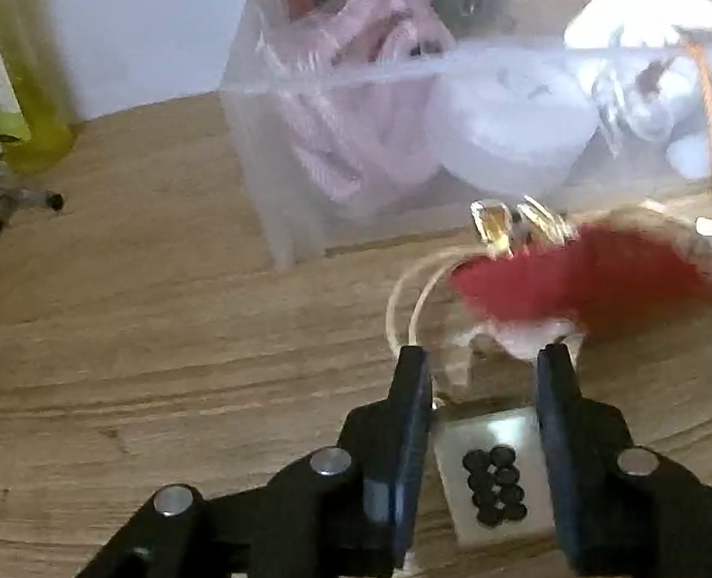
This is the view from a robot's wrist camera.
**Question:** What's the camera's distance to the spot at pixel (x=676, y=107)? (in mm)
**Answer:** 150 mm.

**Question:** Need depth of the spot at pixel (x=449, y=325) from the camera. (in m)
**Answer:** 0.171 m.

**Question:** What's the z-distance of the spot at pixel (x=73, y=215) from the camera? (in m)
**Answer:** 0.228 m.

